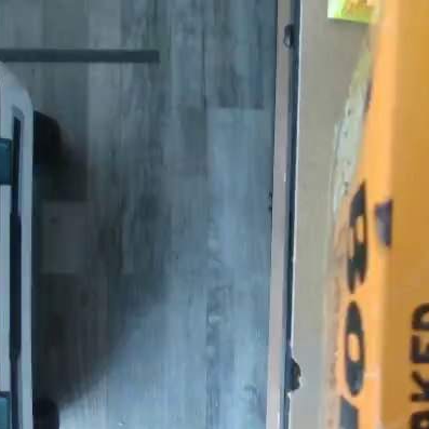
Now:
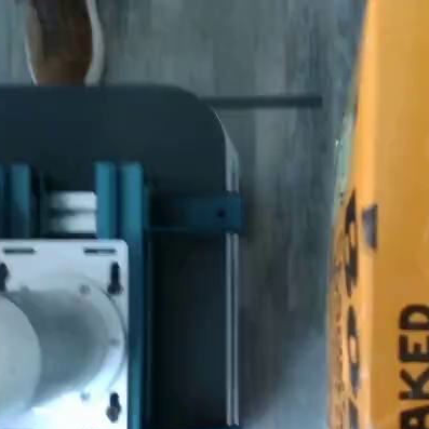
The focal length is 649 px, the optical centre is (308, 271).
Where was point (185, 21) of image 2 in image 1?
out of view
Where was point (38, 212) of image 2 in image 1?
out of view
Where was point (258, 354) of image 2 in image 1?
[90, 322]
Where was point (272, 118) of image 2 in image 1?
[107, 72]
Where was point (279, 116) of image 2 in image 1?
[114, 70]
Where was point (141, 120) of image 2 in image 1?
out of view
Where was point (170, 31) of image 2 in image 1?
out of view
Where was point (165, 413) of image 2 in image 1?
out of view
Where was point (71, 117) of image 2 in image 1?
out of view
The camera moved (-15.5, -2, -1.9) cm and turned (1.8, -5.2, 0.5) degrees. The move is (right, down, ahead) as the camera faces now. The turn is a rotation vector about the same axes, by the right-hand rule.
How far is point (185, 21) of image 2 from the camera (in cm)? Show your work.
In image 1: out of view, so can't triangulate
Estimated depth: about 103.3 cm
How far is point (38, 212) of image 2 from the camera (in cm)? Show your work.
In image 1: out of view, so can't triangulate
Estimated depth: about 65.5 cm
